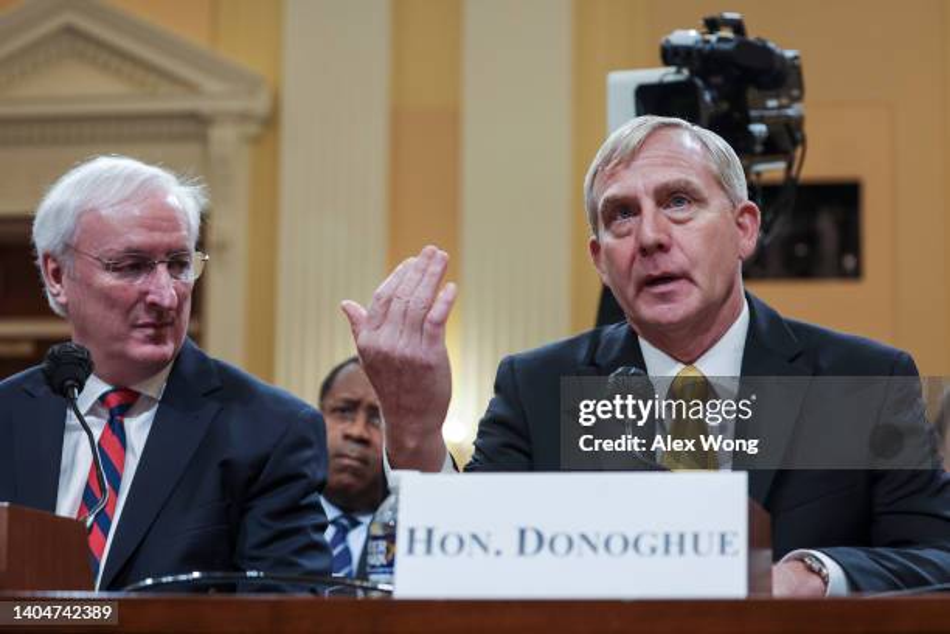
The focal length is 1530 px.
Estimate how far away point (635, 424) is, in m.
2.11
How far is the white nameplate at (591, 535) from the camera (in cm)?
143.1
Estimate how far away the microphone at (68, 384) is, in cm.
238.5
